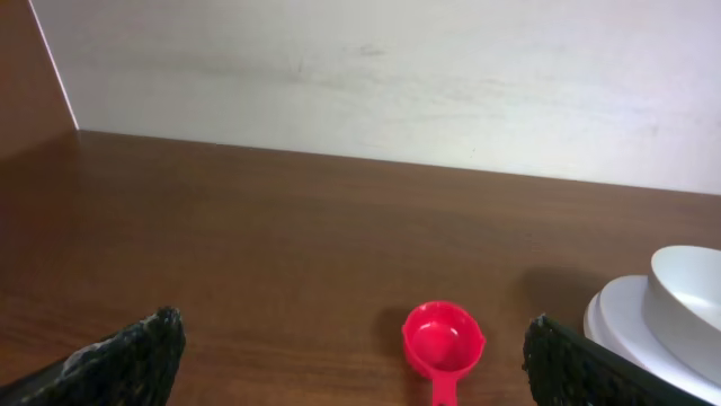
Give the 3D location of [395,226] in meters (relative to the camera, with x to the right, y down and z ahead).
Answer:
(0.041, 0.027, 0.443)

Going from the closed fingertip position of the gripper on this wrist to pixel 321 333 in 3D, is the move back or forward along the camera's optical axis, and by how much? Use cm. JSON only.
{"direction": "forward", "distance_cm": 20.4}

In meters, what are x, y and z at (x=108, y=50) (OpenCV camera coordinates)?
(-0.399, -0.242, 0.572)

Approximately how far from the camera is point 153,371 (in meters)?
0.084

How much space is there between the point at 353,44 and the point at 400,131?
151mm

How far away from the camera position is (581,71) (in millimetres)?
529

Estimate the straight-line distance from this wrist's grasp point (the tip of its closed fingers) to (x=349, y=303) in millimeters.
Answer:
241

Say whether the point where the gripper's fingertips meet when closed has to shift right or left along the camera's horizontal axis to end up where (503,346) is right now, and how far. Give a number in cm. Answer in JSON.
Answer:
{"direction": "right", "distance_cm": 11.8}

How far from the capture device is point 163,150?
57.7cm

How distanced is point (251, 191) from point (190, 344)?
0.801 feet

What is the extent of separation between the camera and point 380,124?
1.944ft

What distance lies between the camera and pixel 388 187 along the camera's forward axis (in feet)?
1.738

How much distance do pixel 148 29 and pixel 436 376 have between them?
617mm

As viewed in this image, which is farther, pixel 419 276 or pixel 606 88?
pixel 606 88

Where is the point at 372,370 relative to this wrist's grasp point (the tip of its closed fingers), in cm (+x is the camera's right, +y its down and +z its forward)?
(0.9, 9.1, 17.8)

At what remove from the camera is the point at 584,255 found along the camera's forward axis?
0.422 meters

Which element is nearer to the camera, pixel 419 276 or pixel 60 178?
pixel 419 276

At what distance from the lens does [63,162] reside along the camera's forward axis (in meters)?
0.517

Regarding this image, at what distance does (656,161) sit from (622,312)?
0.422 m

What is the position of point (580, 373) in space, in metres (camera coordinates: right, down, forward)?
(0.045, 0.035, 0.075)

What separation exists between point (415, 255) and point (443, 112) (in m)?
0.277

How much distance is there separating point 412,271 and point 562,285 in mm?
154

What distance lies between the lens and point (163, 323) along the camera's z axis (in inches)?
3.45

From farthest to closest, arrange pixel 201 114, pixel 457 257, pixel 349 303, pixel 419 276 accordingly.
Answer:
pixel 201 114 → pixel 457 257 → pixel 419 276 → pixel 349 303

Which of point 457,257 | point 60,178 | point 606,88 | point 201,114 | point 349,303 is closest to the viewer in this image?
point 349,303

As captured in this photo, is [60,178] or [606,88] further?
[606,88]

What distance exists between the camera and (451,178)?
573mm
